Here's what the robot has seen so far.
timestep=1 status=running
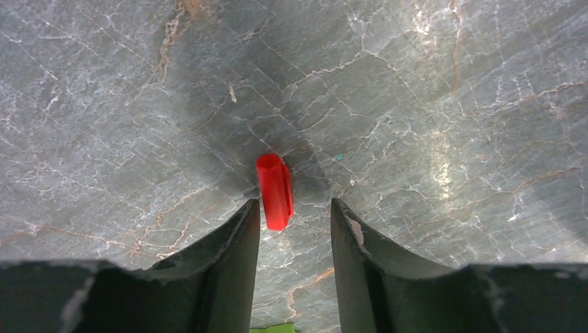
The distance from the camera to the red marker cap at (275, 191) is 13.9 centimetres.
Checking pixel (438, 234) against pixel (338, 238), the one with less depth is pixel (338, 238).
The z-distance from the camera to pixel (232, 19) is 9.8 centimetres.
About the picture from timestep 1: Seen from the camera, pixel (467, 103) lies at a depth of 12.4 centimetres.
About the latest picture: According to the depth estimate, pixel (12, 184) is 13.9 centimetres from the camera.
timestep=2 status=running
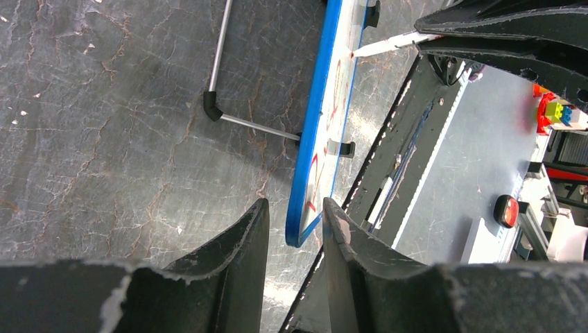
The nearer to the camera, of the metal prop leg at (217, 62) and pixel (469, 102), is the metal prop leg at (217, 62).
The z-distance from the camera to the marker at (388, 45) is 22.6 centimetres.
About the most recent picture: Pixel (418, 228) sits 47.1 centimetres from the camera.
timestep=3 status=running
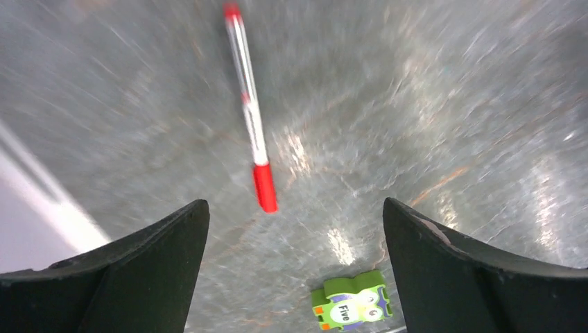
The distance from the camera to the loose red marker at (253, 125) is 20.6 centimetres.
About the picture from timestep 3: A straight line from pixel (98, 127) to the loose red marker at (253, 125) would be 10.5 centimetres long.
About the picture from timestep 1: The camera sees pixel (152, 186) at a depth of 14.4 centimetres.
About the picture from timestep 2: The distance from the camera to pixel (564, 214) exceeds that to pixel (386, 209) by 43.7 centimetres.
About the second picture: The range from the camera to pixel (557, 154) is 385.1 centimetres.
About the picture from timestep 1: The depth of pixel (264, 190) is 13.9 centimetres.
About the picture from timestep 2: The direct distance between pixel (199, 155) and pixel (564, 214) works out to 104.8 centimetres.
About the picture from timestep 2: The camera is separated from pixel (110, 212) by 22.3 centimetres.
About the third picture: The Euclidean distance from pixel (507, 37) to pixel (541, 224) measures 17.4 centimetres.
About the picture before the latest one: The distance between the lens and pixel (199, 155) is 25.8 centimetres.
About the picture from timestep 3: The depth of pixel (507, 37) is 19.2 centimetres.
